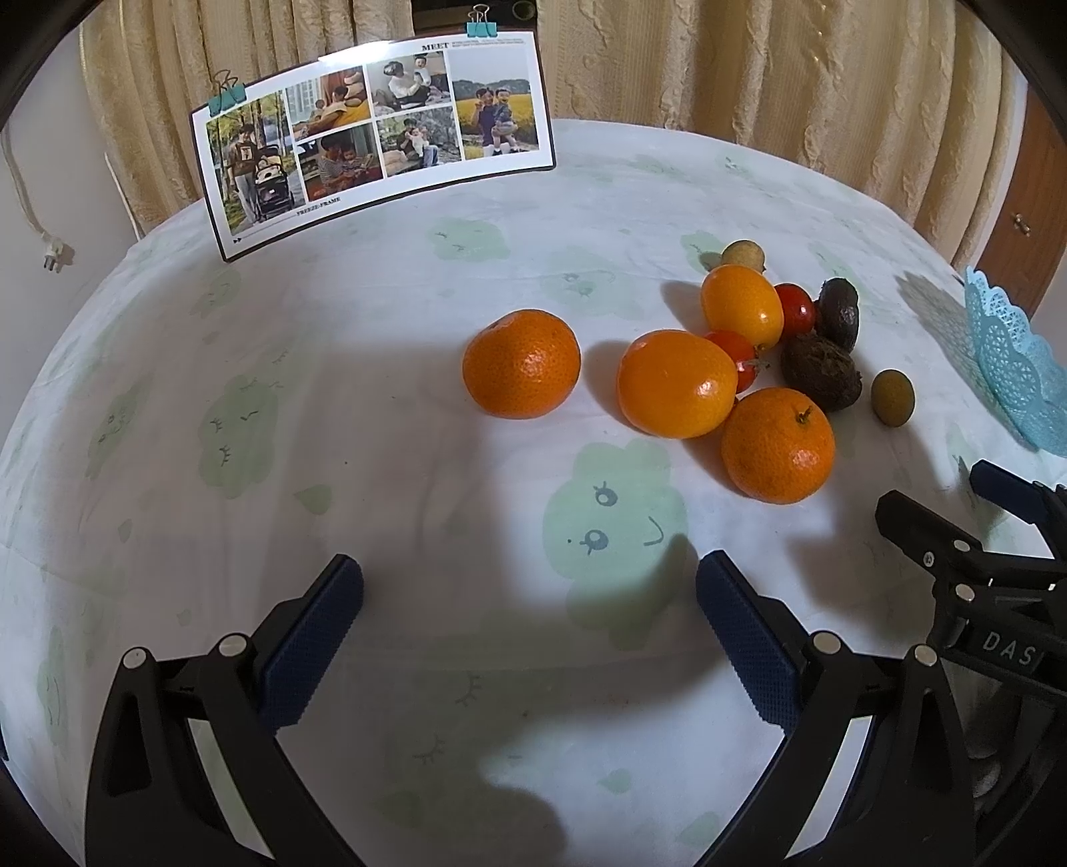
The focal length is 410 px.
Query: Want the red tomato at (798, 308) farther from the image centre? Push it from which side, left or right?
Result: left
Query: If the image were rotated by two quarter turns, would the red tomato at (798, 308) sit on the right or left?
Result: left
